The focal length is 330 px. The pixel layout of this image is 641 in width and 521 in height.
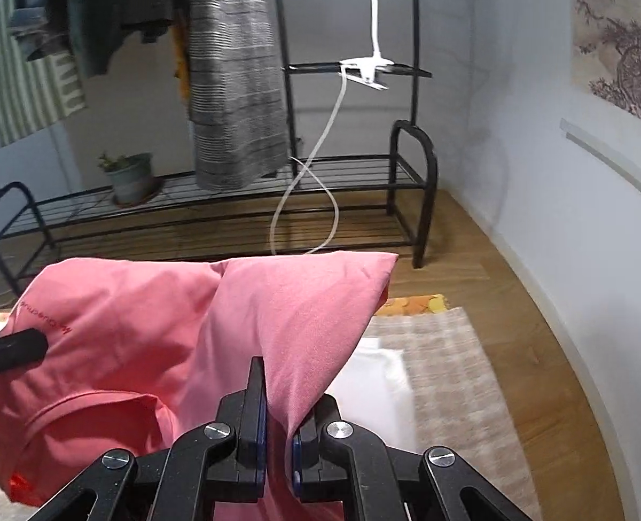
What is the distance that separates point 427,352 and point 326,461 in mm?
281

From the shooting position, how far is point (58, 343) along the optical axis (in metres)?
0.129

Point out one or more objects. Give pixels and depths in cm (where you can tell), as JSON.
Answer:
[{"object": "black metal rack", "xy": [231, 215], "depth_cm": 122.5}, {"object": "shirt", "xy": [283, 322]}]

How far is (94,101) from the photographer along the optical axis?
97.2 centimetres

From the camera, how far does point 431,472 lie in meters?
0.061

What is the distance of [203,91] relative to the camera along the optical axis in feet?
1.731

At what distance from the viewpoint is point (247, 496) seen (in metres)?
0.060

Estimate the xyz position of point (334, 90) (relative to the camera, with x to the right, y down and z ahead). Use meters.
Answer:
(0.068, -0.647, 1.130)

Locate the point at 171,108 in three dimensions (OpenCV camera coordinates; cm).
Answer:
(-55.1, -60.0, 107.3)

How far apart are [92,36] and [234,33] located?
282 millimetres

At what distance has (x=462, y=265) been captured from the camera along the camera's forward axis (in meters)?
0.962

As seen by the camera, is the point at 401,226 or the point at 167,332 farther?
the point at 401,226

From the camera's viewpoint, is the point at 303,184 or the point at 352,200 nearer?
the point at 303,184

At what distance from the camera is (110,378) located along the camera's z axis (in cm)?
13.9

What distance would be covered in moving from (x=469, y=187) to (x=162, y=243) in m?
1.207

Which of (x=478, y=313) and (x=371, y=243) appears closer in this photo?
(x=478, y=313)

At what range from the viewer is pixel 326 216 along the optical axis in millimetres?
1205

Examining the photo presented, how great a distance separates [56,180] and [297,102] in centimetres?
113.4
